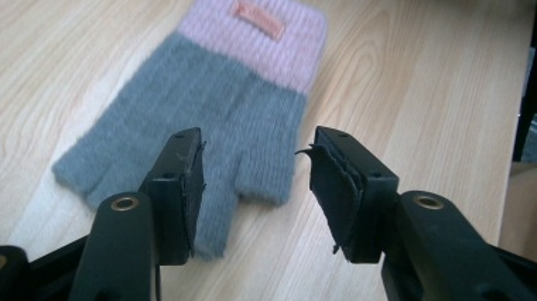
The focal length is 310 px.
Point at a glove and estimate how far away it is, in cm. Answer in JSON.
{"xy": [221, 81], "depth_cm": 16.7}
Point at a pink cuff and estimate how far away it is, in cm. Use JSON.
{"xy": [267, 33], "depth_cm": 16.9}
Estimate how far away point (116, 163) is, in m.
0.163
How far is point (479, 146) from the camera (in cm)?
20.5
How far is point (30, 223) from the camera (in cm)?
15.3
